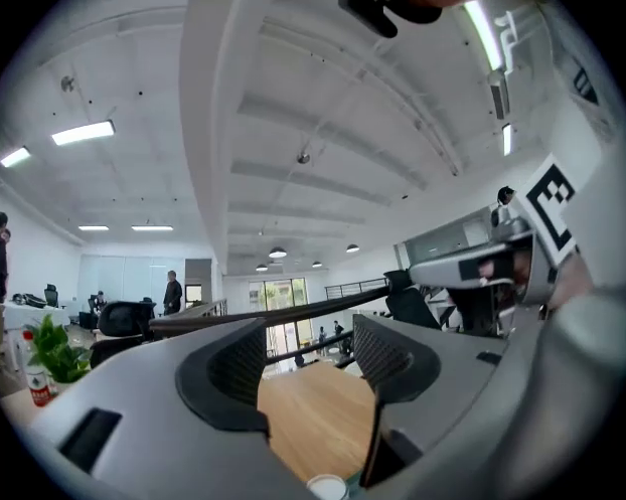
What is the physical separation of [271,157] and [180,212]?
3.58 meters

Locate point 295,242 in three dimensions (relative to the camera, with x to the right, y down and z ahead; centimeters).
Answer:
(-85.6, -34.3, 733.7)

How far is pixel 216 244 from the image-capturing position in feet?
9.60

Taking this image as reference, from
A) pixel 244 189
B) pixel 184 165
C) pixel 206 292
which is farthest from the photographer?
pixel 206 292

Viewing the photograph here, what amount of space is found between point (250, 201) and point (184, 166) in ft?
6.68

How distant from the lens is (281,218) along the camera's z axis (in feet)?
17.44

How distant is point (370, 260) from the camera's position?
6.51 m

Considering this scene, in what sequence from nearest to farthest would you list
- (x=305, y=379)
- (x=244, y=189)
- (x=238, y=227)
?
(x=305, y=379), (x=244, y=189), (x=238, y=227)

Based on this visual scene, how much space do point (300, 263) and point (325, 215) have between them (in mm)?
3139

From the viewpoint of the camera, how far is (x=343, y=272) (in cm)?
759.3

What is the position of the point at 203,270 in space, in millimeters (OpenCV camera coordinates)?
(-3727, 710, 4525)

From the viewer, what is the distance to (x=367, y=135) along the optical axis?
251.4 centimetres

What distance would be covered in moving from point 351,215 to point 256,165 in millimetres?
4360

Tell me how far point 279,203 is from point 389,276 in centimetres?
423.3

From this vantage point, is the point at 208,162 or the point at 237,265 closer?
the point at 208,162

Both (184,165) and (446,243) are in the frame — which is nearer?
(184,165)

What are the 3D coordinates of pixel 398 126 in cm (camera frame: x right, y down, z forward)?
(168.7, -242.2, 226.0)

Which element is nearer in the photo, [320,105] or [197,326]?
[197,326]

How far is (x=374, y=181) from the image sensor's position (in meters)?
4.18

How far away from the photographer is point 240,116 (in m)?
1.79

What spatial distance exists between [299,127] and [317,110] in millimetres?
419

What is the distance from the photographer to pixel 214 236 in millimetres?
2498

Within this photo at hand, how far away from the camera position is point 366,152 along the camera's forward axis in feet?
9.34
